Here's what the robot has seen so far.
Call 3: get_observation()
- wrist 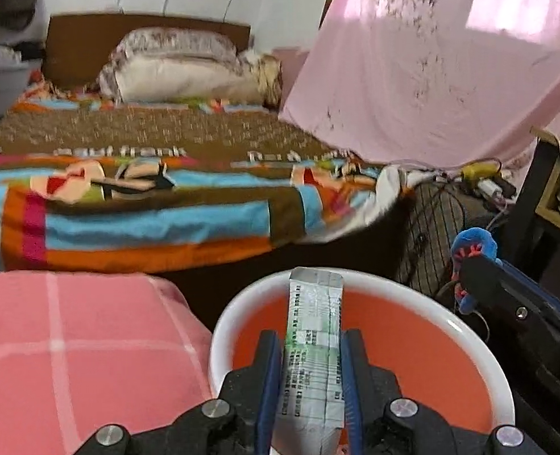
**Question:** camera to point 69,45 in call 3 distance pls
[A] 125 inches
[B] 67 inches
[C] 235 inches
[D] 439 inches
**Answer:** B

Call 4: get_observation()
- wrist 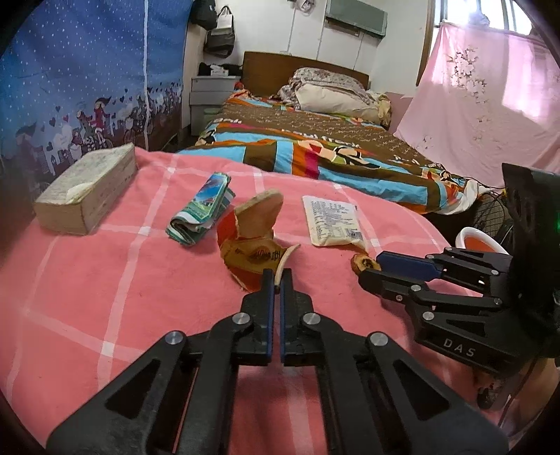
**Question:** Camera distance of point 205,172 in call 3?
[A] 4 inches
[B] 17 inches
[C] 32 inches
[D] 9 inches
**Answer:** C

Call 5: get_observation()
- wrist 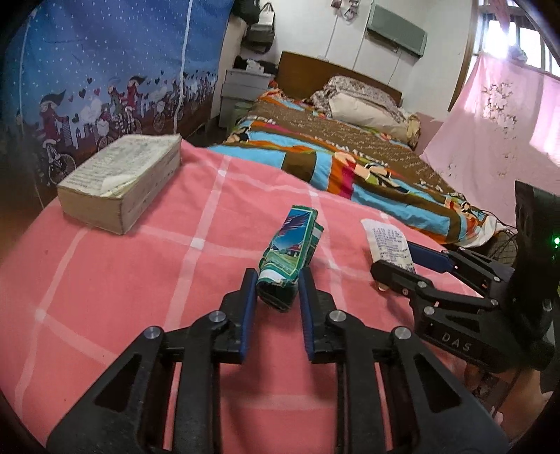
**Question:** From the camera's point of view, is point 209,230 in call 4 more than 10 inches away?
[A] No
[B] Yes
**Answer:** A

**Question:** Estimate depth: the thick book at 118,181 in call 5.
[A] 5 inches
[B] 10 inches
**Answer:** A

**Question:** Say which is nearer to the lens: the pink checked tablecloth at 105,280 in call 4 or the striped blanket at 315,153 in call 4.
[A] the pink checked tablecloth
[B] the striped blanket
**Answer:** A

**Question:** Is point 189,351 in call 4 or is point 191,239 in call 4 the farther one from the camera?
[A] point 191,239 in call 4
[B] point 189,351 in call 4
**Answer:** A

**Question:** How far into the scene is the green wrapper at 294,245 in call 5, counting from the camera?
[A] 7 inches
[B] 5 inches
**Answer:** B

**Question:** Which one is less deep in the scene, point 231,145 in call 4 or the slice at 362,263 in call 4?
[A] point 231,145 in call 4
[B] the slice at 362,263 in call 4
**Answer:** B

